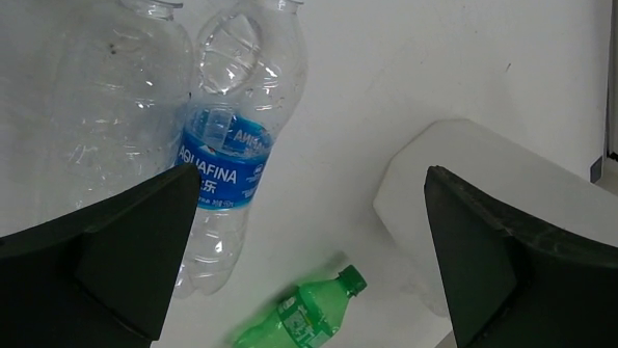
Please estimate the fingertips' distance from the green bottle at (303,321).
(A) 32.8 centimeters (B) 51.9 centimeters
(A) 32.8 centimeters

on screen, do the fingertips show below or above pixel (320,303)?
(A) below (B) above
(B) above

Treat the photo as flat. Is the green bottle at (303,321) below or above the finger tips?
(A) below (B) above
(A) below

